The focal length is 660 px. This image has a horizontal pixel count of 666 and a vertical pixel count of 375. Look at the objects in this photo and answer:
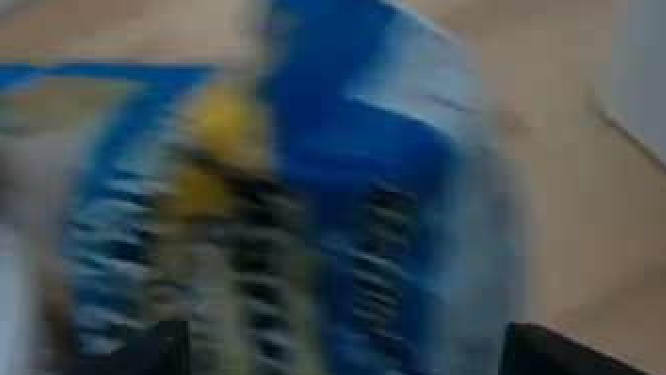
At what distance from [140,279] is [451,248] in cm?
6.1

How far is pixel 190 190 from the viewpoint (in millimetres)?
124

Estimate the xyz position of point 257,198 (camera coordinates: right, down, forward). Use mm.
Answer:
(-14, 2, 118)

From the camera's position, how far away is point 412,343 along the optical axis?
11.4cm

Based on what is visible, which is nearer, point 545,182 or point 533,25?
point 545,182

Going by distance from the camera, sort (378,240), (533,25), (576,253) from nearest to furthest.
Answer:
(378,240) < (576,253) < (533,25)

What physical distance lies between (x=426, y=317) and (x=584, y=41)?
210 mm

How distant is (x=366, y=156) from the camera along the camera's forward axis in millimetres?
115

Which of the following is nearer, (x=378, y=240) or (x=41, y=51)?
(x=378, y=240)

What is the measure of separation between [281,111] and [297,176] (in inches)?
0.52

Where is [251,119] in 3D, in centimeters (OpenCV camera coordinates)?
(-1.5, -1.2, 12.1)

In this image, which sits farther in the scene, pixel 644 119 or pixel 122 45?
pixel 122 45

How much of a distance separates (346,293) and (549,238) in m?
0.14

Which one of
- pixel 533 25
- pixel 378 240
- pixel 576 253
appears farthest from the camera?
pixel 533 25

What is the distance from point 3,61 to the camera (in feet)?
0.95

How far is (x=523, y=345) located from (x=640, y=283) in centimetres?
15.3

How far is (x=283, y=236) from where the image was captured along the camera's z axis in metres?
0.12

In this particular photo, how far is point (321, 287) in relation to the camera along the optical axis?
0.12 meters

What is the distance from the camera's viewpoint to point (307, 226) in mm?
116

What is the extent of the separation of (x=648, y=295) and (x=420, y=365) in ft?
0.47

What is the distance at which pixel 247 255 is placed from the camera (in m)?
0.12

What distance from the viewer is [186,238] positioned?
0.12 metres

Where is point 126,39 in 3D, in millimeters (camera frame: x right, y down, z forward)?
(-94, -66, 294)
